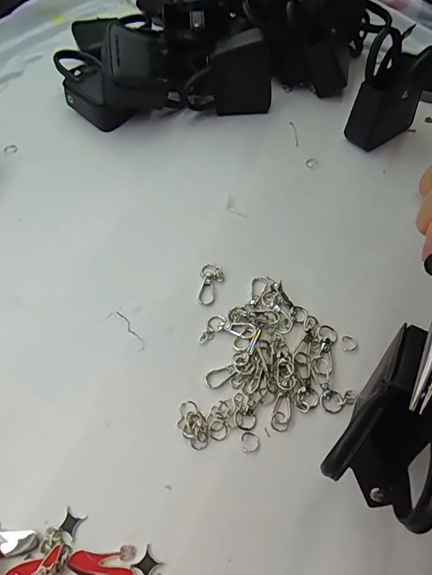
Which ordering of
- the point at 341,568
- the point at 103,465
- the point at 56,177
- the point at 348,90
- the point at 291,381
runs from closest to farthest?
the point at 341,568 < the point at 103,465 < the point at 291,381 < the point at 56,177 < the point at 348,90

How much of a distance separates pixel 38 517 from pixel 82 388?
8.1 cm

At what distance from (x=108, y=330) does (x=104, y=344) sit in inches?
0.47

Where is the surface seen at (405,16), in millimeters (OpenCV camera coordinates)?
(259, -370, 540)

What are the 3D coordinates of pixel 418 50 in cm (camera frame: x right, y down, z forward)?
(27.0, -31.7, 52.7)

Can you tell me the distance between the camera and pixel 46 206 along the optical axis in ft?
1.274

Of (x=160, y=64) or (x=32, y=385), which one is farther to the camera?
(x=160, y=64)

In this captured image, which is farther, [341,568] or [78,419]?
[78,419]

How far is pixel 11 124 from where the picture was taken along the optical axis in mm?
441

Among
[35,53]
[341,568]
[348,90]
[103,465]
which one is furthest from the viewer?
[35,53]

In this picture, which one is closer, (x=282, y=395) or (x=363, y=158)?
(x=282, y=395)

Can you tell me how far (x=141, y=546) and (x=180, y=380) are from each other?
0.102 m

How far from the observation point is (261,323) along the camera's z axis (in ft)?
1.002

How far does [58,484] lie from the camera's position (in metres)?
0.249

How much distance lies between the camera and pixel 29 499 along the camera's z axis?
24.4 cm

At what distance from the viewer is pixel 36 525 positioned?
235 mm

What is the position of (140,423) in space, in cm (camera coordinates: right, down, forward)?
(-5.1, 9.3, 26.9)

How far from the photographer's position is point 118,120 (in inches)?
17.02

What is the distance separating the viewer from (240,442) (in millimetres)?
262

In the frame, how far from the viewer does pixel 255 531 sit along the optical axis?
0.777ft

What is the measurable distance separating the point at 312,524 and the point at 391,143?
387mm

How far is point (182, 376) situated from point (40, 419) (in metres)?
0.101

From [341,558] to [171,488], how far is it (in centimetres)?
10.6
